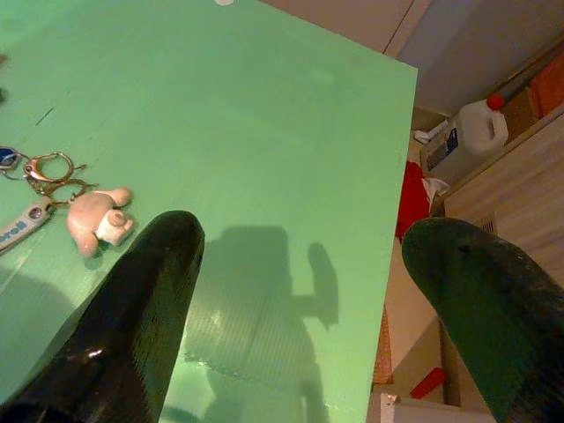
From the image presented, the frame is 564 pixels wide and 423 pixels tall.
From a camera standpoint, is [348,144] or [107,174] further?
[348,144]

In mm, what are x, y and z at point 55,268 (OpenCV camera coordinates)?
(-136, 35, 215)

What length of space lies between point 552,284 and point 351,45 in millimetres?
388

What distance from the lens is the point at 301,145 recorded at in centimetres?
30.9

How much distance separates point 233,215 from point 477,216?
2.383 ft

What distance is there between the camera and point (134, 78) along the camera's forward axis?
0.985 feet

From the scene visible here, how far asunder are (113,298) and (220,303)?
17.3 centimetres

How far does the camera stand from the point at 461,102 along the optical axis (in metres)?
0.982

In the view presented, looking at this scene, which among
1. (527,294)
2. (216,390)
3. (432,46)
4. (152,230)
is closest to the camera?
(527,294)

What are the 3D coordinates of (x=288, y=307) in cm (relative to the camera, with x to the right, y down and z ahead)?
(0.5, 6.6, 23.9)

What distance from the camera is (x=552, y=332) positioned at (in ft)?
0.190

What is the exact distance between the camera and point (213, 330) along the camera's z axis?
0.221 meters

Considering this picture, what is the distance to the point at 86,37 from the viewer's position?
0.310 metres

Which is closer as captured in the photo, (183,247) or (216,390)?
(183,247)

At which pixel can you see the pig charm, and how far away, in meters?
(98, 221), 0.221 meters

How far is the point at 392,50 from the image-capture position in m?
0.882

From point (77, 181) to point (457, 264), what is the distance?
245 mm

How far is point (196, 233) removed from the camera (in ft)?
0.311
